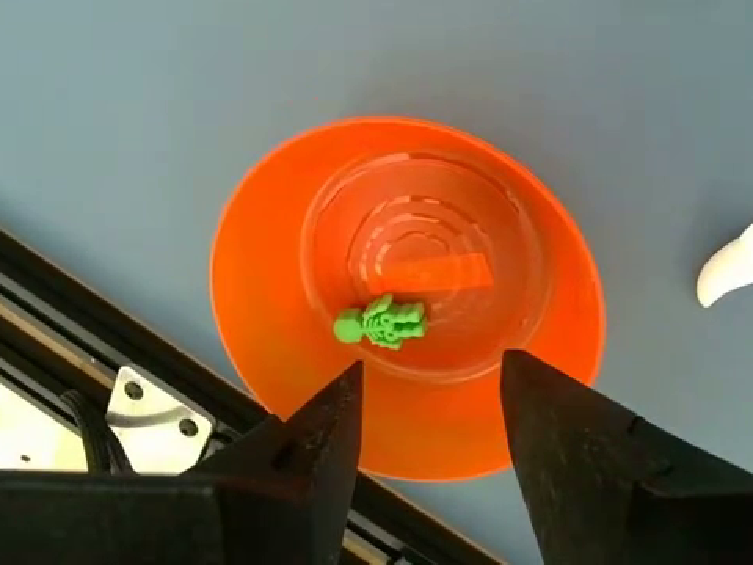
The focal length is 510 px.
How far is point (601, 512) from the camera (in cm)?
6.4
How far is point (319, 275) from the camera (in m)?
0.194
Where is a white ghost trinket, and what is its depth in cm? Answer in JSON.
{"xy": [749, 262], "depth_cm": 14.9}
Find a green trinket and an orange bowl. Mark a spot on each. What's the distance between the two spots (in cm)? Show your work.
Green trinket: pixel (380, 324), depth ≈ 18.6 cm
Orange bowl: pixel (407, 291), depth ≈ 19.1 cm
Difference in the image plane ≈ 1.6 cm
Depth difference = 19.1 − 18.6 = 0.5 cm
Total distance = √(difference in the image plane² + depth difference²) = √(1.6² + 0.5²) = 1.7 cm
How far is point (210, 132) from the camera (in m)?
0.189
